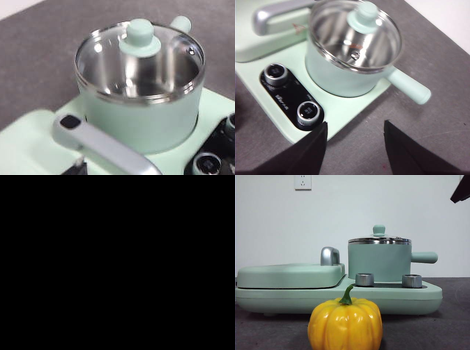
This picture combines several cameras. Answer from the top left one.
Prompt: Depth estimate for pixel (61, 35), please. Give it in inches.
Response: 27.8

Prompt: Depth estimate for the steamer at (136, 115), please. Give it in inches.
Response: 13.3

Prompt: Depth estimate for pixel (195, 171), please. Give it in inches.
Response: 13.4

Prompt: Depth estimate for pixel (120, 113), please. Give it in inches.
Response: 13.4

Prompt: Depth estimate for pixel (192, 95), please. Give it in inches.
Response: 13.7

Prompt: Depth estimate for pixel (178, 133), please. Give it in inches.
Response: 14.8

